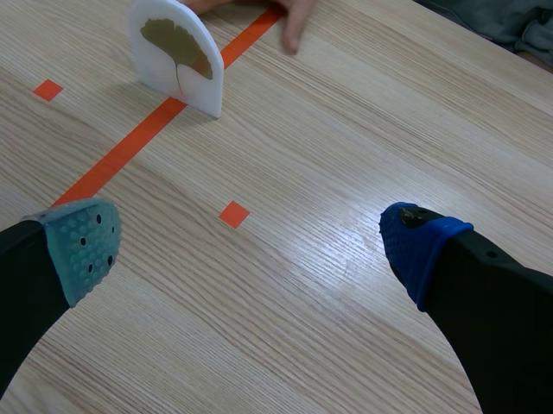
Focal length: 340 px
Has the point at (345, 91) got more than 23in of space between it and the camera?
No
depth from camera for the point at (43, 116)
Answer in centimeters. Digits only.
31.4
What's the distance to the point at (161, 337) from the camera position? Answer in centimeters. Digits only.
25.5
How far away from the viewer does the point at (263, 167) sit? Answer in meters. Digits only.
0.327
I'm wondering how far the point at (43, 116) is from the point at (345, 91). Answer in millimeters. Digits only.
306
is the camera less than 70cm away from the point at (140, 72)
Yes
